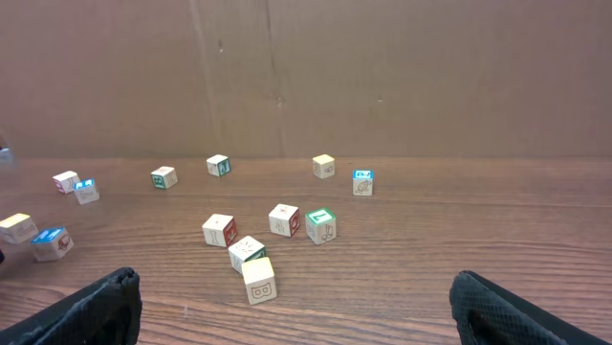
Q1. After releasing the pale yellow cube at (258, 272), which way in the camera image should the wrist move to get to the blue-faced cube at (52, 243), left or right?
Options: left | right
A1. left

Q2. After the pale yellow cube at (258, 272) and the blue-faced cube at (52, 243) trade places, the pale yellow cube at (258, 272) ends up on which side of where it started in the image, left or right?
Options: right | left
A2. left

